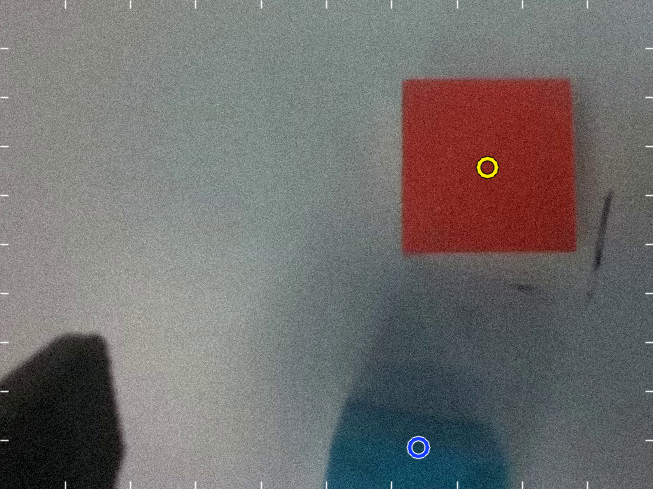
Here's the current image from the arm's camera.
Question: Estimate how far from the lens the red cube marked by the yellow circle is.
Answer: Roughly 19.4 centimeters from the viewpoint.

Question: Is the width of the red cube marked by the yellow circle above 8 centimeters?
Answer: nope

